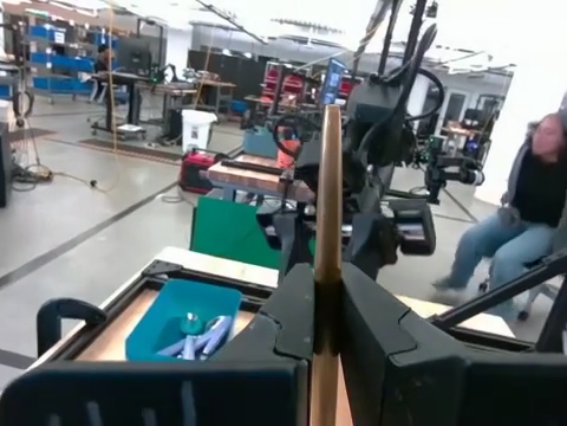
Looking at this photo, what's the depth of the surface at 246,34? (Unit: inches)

Approx. 198.9 in.

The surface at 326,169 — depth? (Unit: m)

Approx. 0.097 m.

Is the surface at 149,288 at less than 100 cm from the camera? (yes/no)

Yes.

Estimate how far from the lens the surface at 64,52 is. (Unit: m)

Approx. 5.498 m.

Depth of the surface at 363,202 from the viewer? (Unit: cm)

Approx. 37.4 cm.

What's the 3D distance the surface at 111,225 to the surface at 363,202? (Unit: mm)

Approx. 3018 mm.

